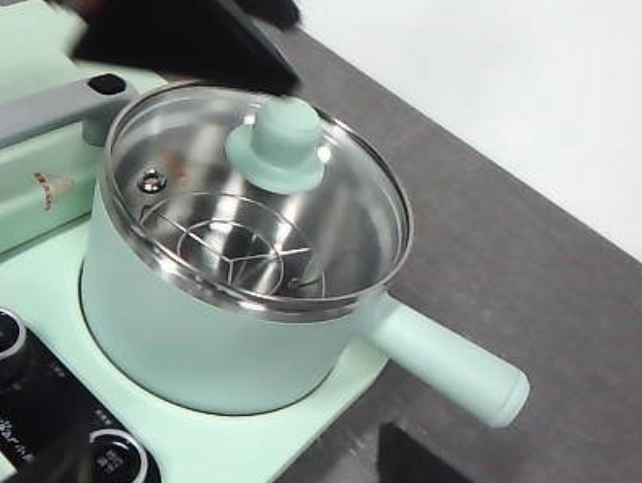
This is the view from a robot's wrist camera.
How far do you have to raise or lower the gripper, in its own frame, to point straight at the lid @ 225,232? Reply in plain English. In the end effector's frame, the vertical correction needed to align with the lid @ 225,232 is 5.4 centimeters down.
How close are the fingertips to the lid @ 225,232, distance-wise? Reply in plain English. The Euclidean distance from the gripper fingertips to the lid @ 225,232 is 29.0 centimeters.
